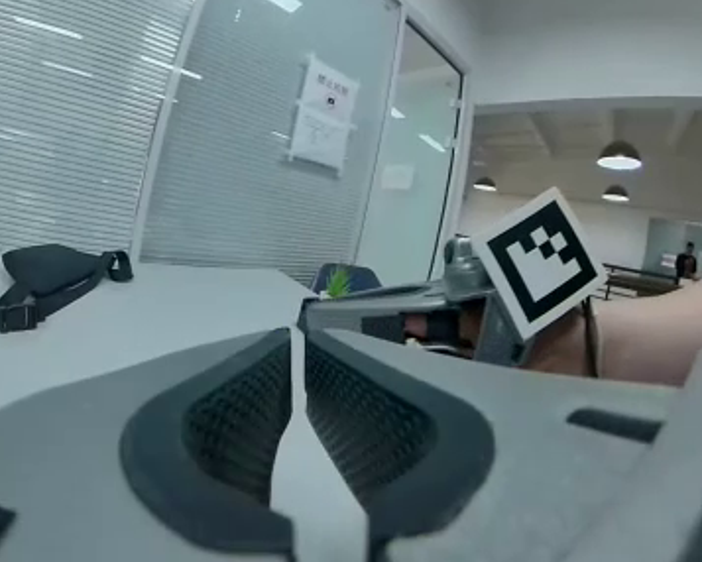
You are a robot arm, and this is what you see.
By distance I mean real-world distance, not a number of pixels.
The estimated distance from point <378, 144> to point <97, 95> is 129.5 cm.
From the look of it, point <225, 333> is 64.2 cm from the camera.
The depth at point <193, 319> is 64.7 cm.
